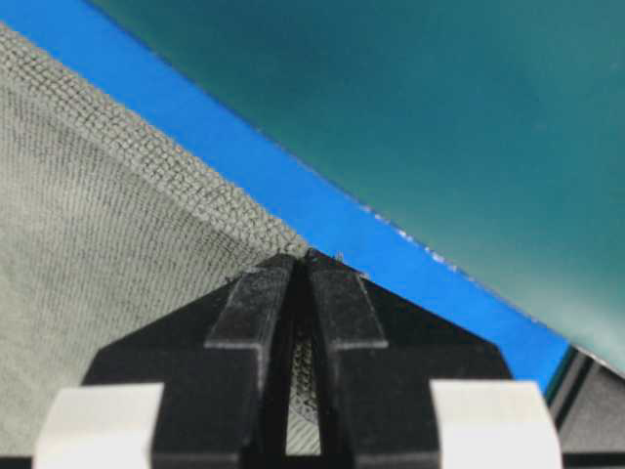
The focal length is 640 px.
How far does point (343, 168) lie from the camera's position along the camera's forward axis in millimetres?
445

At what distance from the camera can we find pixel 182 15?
0.434 metres

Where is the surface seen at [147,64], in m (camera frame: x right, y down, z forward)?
(-0.111, -0.124, 0.440)

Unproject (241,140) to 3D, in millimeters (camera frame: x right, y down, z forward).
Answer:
(-46, -72, 440)

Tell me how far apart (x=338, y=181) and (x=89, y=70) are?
0.607ft

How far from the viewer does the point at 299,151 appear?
0.449m

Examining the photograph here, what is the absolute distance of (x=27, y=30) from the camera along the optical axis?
42.3 centimetres

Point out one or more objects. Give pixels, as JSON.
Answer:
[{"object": "towel", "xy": [107, 244]}, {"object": "dark teal backdrop", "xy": [439, 128]}]

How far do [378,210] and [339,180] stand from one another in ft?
0.115

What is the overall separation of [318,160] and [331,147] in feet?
0.047

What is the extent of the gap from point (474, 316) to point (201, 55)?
0.261 metres

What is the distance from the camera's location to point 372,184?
44.2 centimetres

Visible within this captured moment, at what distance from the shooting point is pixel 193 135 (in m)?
0.433

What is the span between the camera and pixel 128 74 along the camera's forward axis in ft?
1.417

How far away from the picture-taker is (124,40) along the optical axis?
1.447 feet
